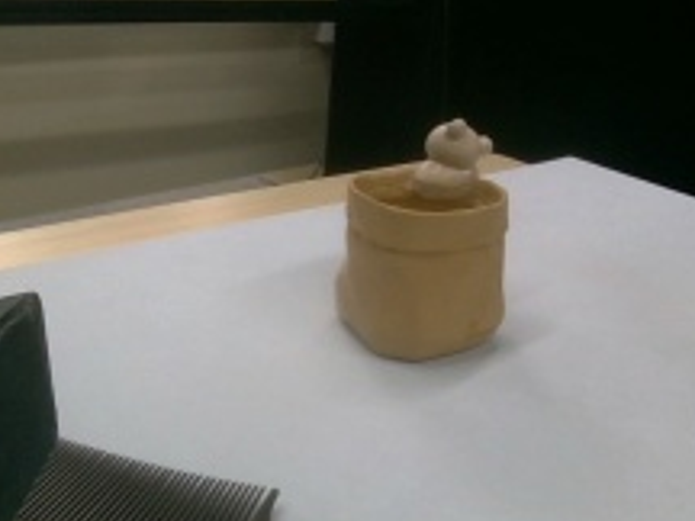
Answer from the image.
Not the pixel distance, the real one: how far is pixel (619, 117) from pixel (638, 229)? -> 0.606 metres.
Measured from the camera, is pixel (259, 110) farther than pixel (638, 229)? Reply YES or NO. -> YES.
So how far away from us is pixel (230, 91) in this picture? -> 1.698 metres.
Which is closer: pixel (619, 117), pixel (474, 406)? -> Pixel (474, 406).
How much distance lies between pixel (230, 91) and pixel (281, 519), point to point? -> 1.564 metres.
